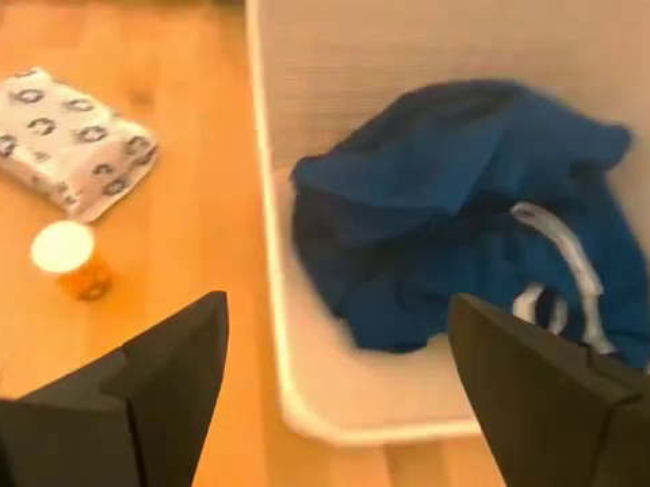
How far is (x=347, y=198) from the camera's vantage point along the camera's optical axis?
1.017ft

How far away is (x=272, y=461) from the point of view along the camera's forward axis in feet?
1.077

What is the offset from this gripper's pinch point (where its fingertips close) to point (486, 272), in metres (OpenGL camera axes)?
(0.117, -0.003, -0.224)

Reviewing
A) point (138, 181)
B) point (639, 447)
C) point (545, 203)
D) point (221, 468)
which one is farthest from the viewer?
point (138, 181)

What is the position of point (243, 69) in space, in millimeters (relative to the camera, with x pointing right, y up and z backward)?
(-98, 207, -513)

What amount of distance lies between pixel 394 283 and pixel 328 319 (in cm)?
7.0

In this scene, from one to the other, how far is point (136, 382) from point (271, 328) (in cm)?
32.0

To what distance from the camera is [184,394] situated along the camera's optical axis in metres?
0.075

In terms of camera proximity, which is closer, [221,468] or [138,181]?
[221,468]

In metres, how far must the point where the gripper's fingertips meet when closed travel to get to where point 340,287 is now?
0.257

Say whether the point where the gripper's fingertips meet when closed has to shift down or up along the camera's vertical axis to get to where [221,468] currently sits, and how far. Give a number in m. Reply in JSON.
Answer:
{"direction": "down", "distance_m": 0.150}

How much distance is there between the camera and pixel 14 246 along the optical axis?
37.0 centimetres

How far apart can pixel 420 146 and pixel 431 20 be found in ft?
0.311

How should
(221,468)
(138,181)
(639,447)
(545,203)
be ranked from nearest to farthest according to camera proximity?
(639,447), (221,468), (545,203), (138,181)

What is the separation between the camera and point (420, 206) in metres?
0.286

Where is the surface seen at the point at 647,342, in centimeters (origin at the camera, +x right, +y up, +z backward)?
(26.4, -8.2, -37.4)

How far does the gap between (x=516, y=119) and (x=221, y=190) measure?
268 millimetres

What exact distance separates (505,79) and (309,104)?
0.566ft

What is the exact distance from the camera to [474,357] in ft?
0.304

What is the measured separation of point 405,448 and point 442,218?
19.0 centimetres

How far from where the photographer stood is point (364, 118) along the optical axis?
403mm

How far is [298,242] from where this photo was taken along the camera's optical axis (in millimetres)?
391

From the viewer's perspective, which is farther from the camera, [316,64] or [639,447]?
[316,64]

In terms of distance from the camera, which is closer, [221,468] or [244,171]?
[221,468]

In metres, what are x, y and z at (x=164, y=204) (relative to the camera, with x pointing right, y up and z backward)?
(-0.156, 0.037, -0.415)

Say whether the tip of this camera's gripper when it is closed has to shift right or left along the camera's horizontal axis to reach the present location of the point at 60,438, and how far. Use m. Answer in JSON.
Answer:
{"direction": "left", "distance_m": 0.030}

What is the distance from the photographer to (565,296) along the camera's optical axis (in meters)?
0.348
